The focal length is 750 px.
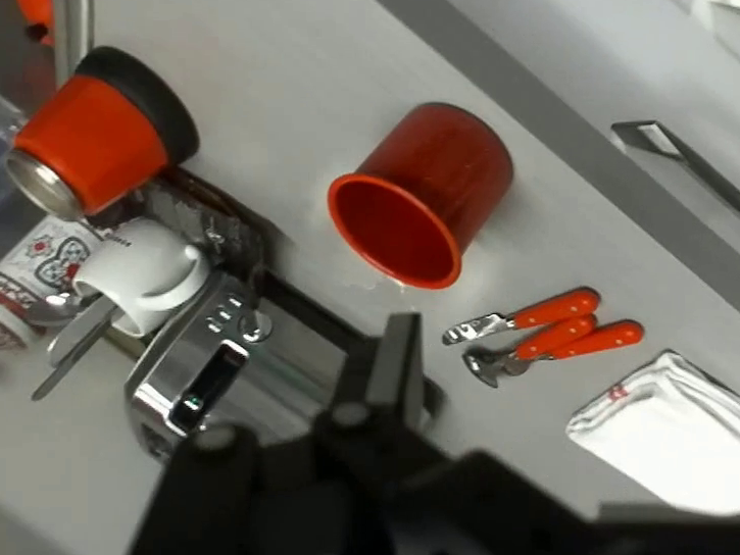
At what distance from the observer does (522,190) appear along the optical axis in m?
0.474

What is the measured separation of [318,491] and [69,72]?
70.5cm

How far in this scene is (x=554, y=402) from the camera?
2.147 ft

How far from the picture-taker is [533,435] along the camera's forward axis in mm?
729

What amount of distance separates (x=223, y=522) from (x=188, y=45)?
0.539 m

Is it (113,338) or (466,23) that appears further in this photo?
(113,338)

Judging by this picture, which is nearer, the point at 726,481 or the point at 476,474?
the point at 476,474

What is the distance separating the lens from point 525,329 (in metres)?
0.590

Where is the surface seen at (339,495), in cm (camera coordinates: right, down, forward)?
(-0.4, 3.2, 11.3)

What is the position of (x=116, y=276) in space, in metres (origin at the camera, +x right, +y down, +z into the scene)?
(-0.240, -0.001, 0.768)

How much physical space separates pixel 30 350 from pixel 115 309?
0.205 m

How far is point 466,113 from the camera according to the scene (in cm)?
44.9

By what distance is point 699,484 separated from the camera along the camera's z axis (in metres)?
0.577

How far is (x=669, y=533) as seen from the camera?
8.9 centimetres

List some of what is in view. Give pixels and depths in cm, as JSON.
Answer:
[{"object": "red cup", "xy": [439, 182], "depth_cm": 41.8}]

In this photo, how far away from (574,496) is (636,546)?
764 mm

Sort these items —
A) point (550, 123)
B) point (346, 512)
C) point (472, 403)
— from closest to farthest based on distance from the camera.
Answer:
1. point (346, 512)
2. point (550, 123)
3. point (472, 403)

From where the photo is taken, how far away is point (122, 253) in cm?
77.4
